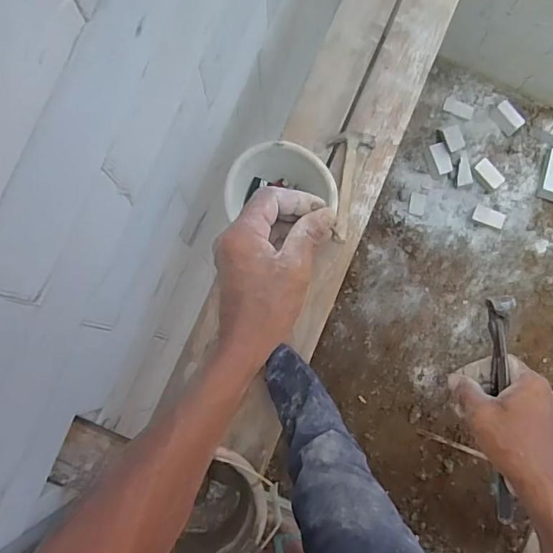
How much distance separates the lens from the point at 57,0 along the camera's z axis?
0.63m

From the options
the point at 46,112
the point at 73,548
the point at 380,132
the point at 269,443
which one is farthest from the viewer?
the point at 380,132

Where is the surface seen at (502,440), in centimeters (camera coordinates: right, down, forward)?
(19.6, 14.2, 41.1)

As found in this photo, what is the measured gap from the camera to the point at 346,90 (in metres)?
1.41

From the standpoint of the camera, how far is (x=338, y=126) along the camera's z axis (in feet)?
4.54

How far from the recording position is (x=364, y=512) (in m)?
0.65

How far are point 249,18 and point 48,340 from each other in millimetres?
969

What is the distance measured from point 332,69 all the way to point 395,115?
8.64 inches

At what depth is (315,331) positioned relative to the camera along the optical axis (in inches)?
51.70

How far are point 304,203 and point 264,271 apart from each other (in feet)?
0.24

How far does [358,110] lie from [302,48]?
2.776 ft

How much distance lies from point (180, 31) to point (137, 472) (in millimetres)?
893

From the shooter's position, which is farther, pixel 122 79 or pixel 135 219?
pixel 135 219

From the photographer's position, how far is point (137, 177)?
3.427 ft

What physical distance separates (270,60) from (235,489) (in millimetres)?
1390

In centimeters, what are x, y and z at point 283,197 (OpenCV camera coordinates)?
(0.7, -6.3, 41.2)

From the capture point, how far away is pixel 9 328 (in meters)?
0.79

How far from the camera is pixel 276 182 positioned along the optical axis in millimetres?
1309

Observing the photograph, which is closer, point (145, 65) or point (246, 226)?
point (246, 226)

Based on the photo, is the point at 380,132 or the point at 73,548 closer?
the point at 73,548

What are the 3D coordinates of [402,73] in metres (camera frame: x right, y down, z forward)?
(0.362, -0.574, 1.438)

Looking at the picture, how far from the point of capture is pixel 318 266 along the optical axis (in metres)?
1.32

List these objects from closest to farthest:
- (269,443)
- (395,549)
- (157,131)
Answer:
(395,549)
(157,131)
(269,443)
